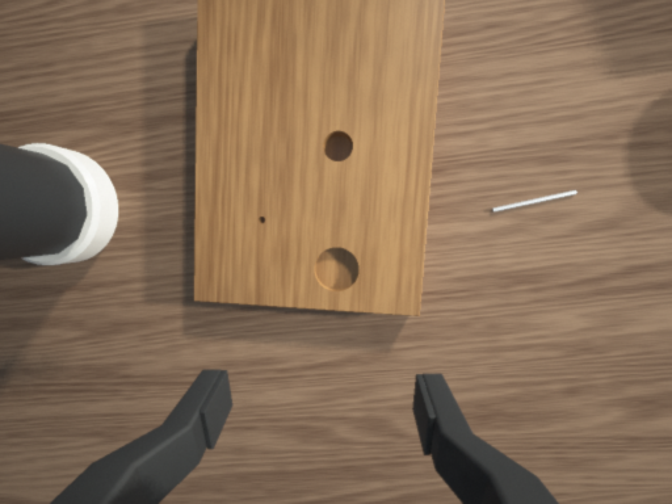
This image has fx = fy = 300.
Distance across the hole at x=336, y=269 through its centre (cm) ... 3.1
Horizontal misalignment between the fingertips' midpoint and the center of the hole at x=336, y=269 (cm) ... 3.5
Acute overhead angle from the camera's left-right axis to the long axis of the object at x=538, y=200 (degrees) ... 12
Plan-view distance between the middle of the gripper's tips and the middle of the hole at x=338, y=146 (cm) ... 11.9
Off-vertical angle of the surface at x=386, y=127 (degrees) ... 90
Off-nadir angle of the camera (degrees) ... 6
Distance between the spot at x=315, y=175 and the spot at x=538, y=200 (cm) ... 16.1
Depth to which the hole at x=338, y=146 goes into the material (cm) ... 1.2
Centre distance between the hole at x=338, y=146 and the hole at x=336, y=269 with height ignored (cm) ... 8.4
